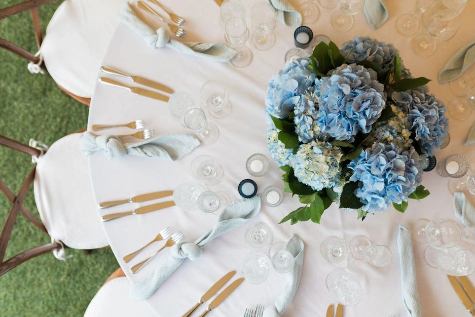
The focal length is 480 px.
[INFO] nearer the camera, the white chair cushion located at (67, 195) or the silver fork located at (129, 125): The silver fork
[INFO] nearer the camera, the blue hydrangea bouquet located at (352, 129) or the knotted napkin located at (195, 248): The blue hydrangea bouquet
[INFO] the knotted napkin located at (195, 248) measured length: 0.47 metres
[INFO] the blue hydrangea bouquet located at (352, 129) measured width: 0.41 metres
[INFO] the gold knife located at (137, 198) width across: 0.02 metres
